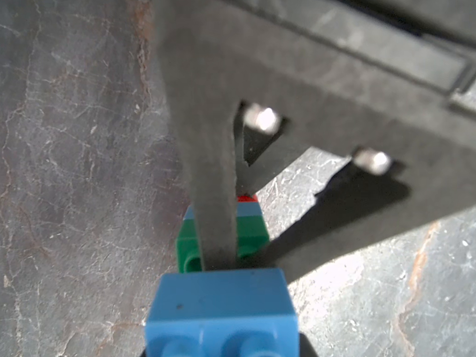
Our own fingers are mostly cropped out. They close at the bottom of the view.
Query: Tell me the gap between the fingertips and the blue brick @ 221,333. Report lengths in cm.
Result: 3.3
